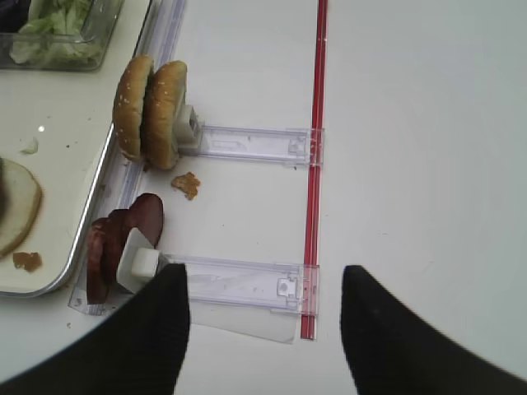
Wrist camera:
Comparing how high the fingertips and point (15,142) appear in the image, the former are lower.
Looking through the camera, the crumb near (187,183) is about 361 mm away.
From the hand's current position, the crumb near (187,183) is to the left.
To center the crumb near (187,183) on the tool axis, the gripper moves 69 mm to the left and 57 mm down.
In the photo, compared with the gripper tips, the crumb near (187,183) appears higher.
